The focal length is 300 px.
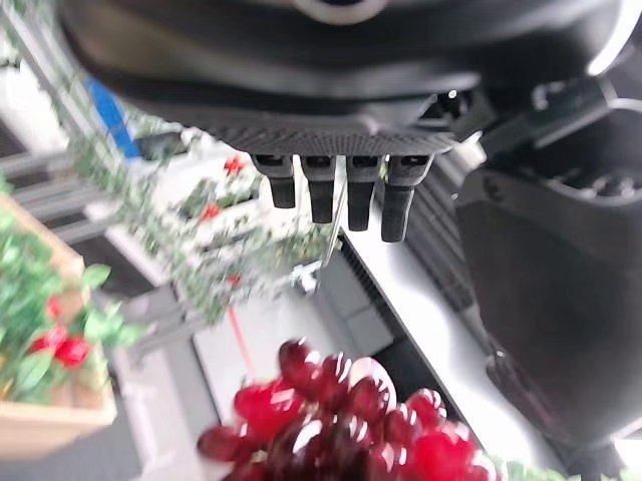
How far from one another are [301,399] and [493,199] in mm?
120

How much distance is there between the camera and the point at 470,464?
0.132 m

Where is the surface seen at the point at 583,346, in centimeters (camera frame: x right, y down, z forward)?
(8.4, 3.3, 10.4)

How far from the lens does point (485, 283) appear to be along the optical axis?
0.340 ft

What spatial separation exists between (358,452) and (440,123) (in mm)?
121

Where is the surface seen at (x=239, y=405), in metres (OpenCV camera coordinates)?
(-0.047, 0.075, 0.148)

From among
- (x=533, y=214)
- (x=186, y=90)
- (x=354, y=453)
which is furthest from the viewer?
(x=354, y=453)

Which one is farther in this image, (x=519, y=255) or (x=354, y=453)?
(x=354, y=453)

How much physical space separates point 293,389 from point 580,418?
117 millimetres

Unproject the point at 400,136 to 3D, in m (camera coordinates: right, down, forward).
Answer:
(0.017, -0.030, 0.079)

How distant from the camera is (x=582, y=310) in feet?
0.313

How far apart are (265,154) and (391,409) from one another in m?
0.123

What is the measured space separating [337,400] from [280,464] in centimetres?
3.6

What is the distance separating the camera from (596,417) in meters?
0.110

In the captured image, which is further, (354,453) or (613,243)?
(354,453)

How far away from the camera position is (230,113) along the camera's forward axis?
0.205ft

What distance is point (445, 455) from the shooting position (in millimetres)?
128

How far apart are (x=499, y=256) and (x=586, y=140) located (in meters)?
0.038

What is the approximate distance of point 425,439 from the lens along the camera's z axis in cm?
13.1

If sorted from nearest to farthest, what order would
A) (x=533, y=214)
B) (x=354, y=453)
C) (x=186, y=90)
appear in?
(x=186, y=90)
(x=533, y=214)
(x=354, y=453)

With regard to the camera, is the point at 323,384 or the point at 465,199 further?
the point at 323,384

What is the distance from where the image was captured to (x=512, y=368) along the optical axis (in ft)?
0.407

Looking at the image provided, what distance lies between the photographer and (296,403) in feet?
0.470
